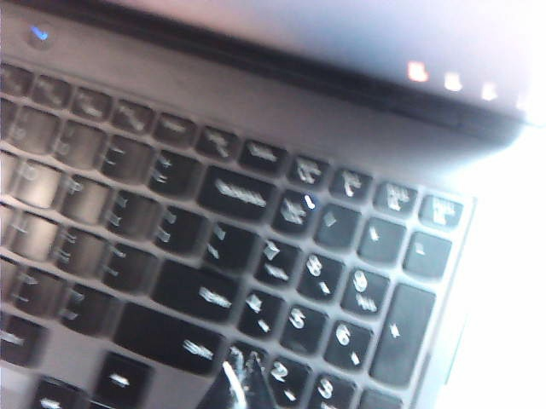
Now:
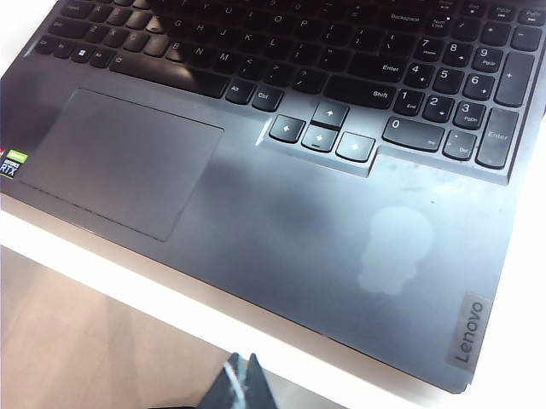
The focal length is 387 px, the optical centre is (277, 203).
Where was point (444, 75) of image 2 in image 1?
[298, 323]
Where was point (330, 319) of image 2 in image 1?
out of view
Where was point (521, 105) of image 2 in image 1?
[408, 385]
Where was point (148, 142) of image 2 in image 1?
out of view
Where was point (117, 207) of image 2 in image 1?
out of view
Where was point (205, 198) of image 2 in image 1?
out of view
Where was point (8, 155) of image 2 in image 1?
out of view
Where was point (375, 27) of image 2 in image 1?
[195, 208]
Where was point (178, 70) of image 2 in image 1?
out of view
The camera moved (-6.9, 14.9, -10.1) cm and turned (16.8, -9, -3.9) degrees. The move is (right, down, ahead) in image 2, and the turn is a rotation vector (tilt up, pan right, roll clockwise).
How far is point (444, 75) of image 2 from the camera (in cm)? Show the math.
In image 1: (298, 323)
Lens distortion: small
Corrected for the turn = (298, 323) rotated by (-16.8, 9, 3.9) degrees = (354, 473)
Shift in y = 473 - 75 = 398 px
Pixels from centre = 473 - 203 = 270 px
Depth = (focal length × move down - pixels from centre × move ahead) / shift = (387 × 14.9 - 270 × (-10.1)) / 398 = (5766.3 - (-2727)) / 398 = 8493.3 / 398 = 21.3 cm
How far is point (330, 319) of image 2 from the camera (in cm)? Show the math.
In image 1: out of view, so can't triangulate
Depth ≈ 18.1 cm
